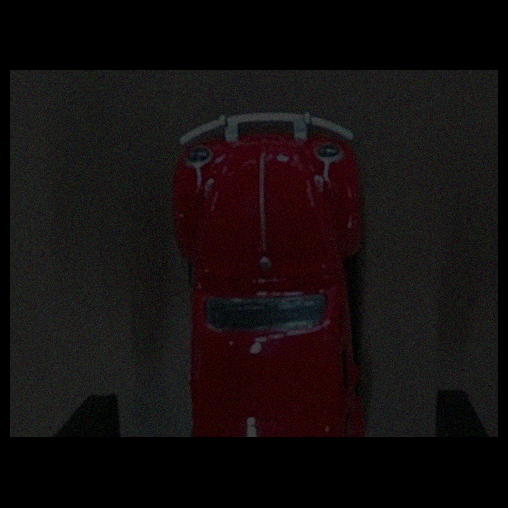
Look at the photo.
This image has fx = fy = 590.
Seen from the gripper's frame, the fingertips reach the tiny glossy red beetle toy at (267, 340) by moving 0.1 cm left, 3.1 cm up and 3.1 cm back.
